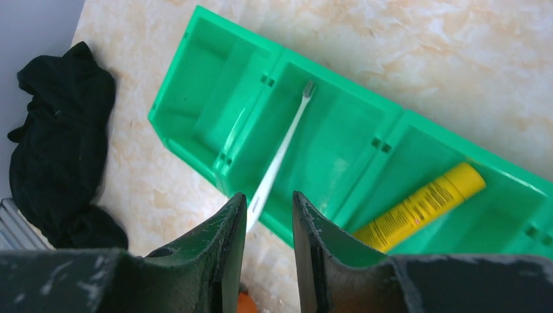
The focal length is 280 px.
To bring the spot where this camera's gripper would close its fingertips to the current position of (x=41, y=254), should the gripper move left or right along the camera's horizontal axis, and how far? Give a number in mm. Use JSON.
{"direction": "left", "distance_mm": 24}

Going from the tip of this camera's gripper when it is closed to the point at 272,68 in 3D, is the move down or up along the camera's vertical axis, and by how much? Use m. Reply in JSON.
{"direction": "up", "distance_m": 0.105}

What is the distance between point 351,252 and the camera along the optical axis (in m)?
0.07

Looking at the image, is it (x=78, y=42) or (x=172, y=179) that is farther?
(x=78, y=42)

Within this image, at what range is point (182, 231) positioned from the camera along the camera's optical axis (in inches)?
16.30

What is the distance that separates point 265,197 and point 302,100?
0.12 metres

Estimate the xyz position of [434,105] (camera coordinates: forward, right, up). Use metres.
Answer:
(0.283, 0.160, 0.054)

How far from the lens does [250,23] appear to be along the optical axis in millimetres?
366

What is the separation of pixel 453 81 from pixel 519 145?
0.270 ft

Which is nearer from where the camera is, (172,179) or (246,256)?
(246,256)

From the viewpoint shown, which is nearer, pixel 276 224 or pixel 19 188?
pixel 276 224

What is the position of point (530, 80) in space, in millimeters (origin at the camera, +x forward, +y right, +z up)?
(253, 231, 71)

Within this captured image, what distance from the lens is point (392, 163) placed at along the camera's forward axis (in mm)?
295

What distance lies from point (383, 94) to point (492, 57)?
10.1 cm

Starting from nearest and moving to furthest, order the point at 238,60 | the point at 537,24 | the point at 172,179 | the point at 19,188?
the point at 537,24 < the point at 238,60 < the point at 172,179 < the point at 19,188

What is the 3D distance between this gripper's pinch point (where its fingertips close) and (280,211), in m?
0.18

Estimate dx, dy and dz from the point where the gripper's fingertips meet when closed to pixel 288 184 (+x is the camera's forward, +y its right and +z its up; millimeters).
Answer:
(195, 18, -12)

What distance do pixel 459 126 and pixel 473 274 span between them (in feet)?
0.96

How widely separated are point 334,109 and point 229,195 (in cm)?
15.6

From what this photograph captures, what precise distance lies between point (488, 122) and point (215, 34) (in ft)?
0.97

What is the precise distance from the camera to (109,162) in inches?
18.69

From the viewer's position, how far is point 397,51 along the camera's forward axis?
29.7 centimetres

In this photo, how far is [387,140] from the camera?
0.23 meters

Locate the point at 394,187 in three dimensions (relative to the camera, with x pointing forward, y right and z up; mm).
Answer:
(295, 124, -31)

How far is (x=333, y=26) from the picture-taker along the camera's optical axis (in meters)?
0.32

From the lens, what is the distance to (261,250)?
0.36m

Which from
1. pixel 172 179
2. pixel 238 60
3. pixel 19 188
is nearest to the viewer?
pixel 238 60
